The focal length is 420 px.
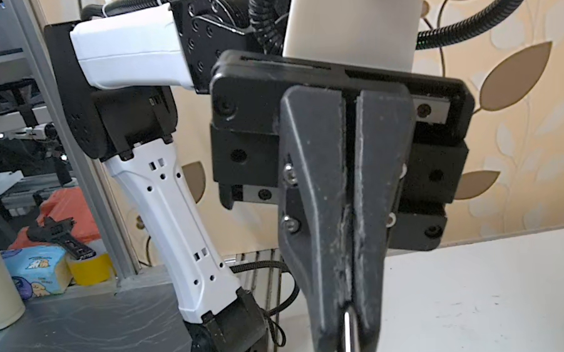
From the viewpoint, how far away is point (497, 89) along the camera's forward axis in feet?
2.372

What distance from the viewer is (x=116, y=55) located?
378 millimetres

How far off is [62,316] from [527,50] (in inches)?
36.83

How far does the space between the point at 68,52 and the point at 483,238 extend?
0.788 metres

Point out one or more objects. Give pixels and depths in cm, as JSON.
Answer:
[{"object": "silver shackle", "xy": [347, 342], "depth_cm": 10.0}]

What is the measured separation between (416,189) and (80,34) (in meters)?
0.344

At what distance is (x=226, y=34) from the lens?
0.860ft

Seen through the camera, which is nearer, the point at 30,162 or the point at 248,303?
the point at 248,303

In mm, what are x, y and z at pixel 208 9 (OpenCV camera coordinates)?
(-41, -94, 271)

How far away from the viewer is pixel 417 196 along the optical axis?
0.581 feet

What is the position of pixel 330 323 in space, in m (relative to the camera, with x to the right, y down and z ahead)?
(0.013, 0.035, 0.104)

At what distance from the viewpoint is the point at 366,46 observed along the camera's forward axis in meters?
0.158

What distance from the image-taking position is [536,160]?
772 mm

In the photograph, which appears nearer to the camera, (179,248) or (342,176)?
(342,176)

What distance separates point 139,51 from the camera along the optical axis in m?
0.351

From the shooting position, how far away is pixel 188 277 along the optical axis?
493 mm

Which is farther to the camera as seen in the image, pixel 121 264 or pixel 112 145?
pixel 121 264

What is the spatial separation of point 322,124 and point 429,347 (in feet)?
1.790
